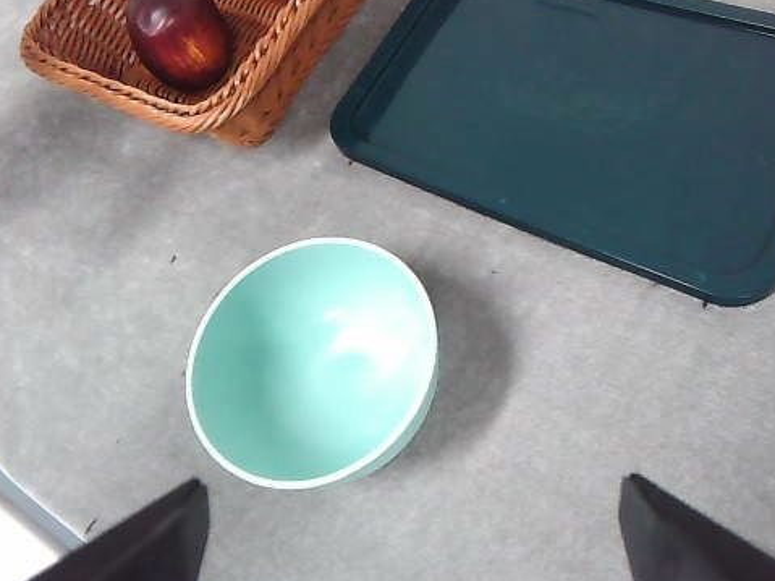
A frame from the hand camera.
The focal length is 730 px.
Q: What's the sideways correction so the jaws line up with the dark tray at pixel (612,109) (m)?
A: 0.107 metres to the right, approximately.
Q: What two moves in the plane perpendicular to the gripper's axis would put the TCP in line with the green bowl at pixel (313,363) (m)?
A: It's 0.053 metres to the left and 0.085 metres down.
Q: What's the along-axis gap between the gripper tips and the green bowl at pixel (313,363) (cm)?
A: 24.5 centimetres or so.
